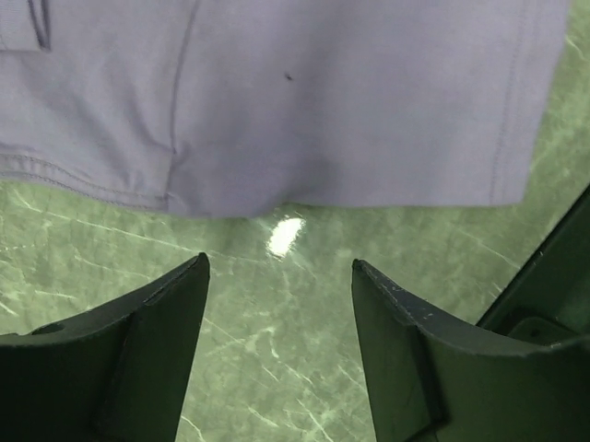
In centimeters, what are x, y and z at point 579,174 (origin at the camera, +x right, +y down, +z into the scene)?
(15.5, -2.7, 19.4)

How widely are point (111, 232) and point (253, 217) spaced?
73 mm

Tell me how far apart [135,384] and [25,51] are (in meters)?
0.147

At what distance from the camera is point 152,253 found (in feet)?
0.623

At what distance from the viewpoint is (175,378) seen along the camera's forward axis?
0.110 m

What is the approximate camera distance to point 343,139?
0.575 ft

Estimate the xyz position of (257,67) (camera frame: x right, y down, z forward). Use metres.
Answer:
(-0.016, -0.069, 0.159)

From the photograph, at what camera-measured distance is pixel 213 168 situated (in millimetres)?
175

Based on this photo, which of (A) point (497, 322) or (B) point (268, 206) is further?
(A) point (497, 322)

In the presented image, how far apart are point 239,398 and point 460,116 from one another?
21.2cm

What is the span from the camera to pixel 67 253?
0.186 meters

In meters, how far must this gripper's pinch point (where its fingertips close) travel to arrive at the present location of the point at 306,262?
0.052

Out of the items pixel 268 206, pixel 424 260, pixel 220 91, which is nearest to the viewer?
pixel 220 91

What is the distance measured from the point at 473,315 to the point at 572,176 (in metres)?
0.097

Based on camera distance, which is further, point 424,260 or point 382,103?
point 424,260

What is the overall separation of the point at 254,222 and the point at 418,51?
0.113 m

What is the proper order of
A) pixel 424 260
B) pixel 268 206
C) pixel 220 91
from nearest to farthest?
1. pixel 220 91
2. pixel 268 206
3. pixel 424 260

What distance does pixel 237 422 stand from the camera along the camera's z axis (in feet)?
0.796

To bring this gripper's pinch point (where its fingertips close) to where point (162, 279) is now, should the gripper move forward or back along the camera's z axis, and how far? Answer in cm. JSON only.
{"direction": "back", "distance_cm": 3.5}

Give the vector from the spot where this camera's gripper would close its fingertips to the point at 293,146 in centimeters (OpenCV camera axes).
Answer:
(0.6, -5.5, 2.5)

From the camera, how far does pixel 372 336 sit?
110 millimetres

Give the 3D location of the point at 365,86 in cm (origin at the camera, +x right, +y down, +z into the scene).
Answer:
(3.3, -6.4, 16.7)

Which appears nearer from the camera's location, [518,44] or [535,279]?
[518,44]

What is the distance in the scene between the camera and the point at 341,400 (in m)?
0.243

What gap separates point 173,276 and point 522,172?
182 millimetres

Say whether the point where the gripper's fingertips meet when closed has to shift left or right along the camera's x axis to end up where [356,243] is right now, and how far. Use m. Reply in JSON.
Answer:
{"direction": "right", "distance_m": 0.040}

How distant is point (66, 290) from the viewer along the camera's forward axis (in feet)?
0.635
